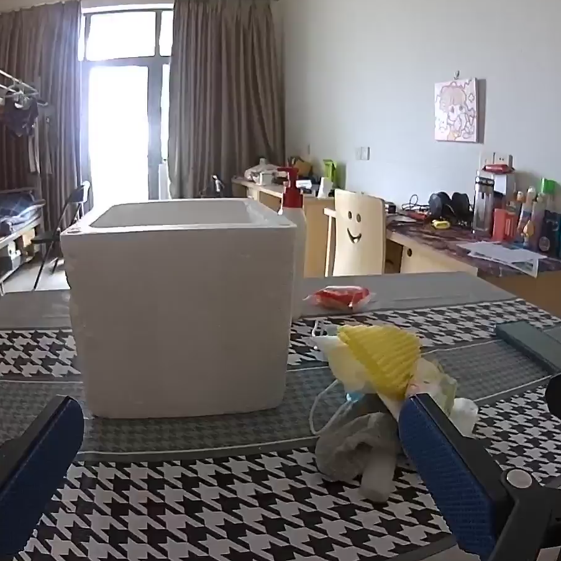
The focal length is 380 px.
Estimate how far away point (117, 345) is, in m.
0.28
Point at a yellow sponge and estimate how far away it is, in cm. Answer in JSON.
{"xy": [387, 351], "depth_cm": 28.8}
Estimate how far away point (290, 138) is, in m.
3.63
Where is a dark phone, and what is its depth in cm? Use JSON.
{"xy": [525, 337], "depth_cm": 41.2}
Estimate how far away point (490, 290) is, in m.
0.64
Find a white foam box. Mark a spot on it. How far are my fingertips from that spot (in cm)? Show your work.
Where the fingertips would meet: pixel (239, 386), depth ≈ 13.1 cm
White foam box: pixel (180, 289), depth ≈ 27.0 cm
Forward = object depth - fingertip depth = 27.0 - 13.1 = 13.9 cm
Right of the fingertips ≈ -4.2 cm
Down from the fingertips ≈ -3.3 cm
Total distance = √(forward² + right² + down²) = √(13.9² + (-4.2)² + (-3.3)²) = 14.9 cm
